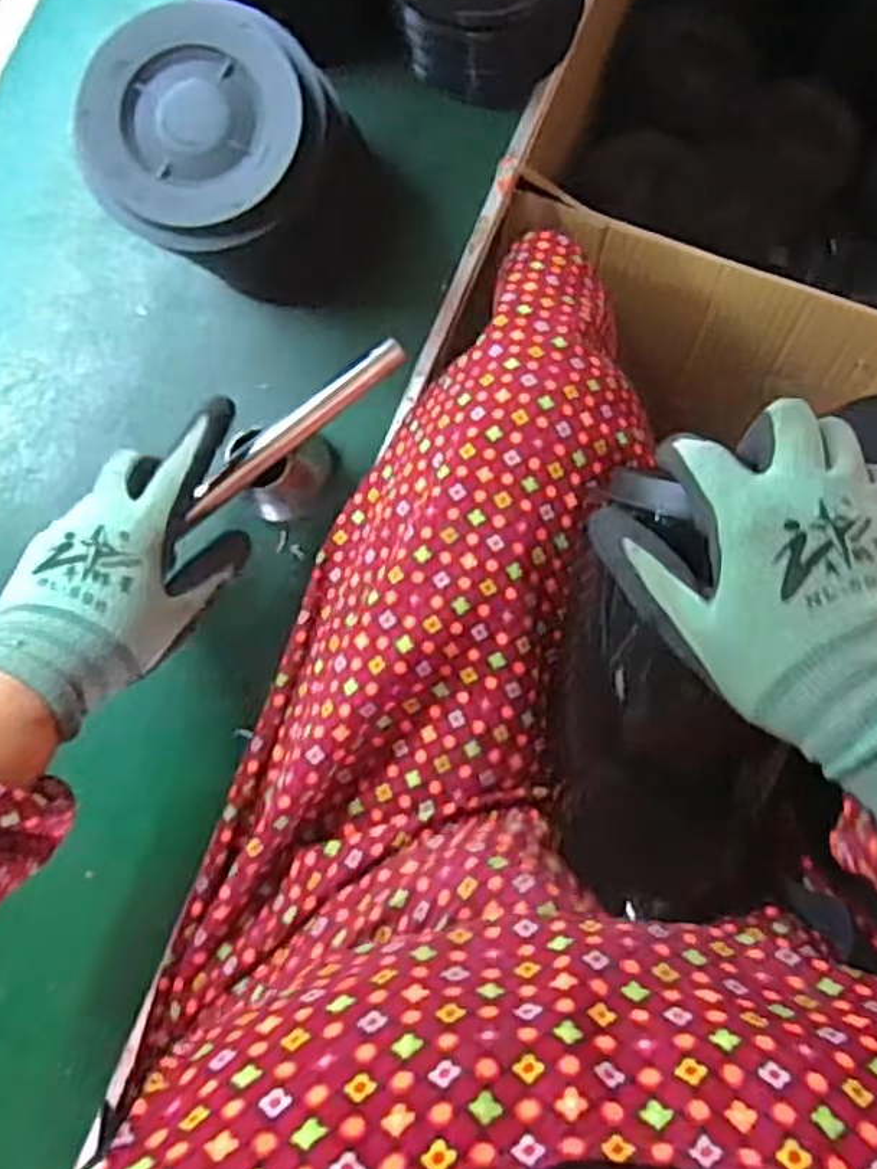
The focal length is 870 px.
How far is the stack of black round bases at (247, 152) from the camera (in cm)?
49.5
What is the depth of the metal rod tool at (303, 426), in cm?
48.9
